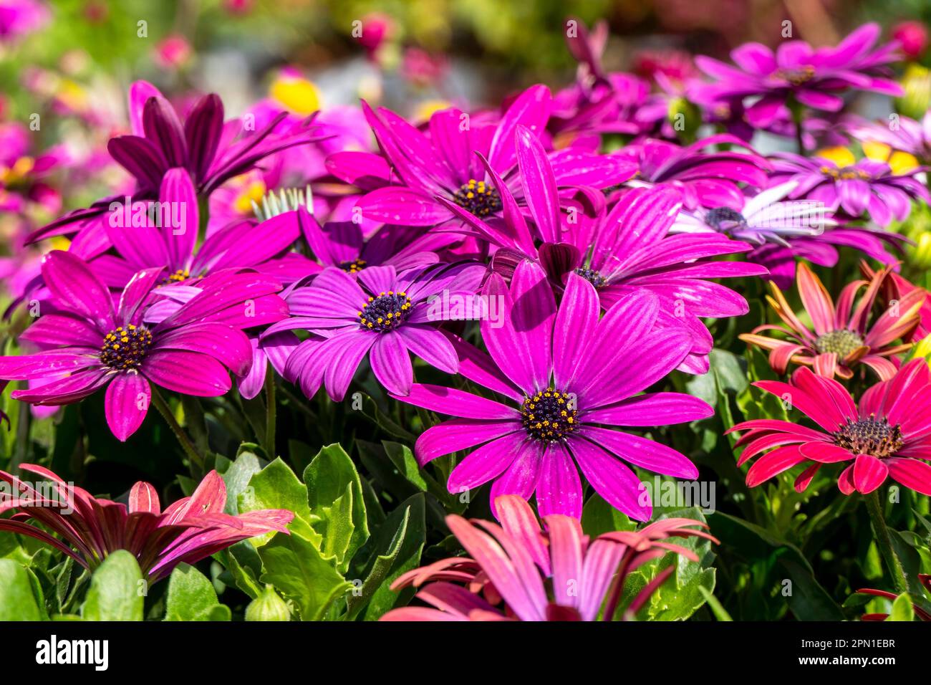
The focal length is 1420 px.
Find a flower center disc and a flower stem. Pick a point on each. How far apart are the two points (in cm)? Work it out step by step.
Flower center disc: pixel (871, 437), depth ≈ 31.0 cm
Flower stem: pixel (885, 542), depth ≈ 30.5 cm
Offset in the image plane ≈ 2.2 cm
Depth offset = 31.0 − 30.5 = 0.5 cm
Total distance = √(offset in the image plane² + depth offset²) = √(2.2² + 0.5²) = 2.3 cm
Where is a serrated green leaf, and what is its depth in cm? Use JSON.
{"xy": [336, 504], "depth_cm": 30.4}
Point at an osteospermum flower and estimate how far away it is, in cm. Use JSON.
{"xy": [540, 567], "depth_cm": 28.0}
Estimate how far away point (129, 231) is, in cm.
35.0
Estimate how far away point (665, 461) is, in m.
0.291
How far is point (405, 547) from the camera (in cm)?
30.1
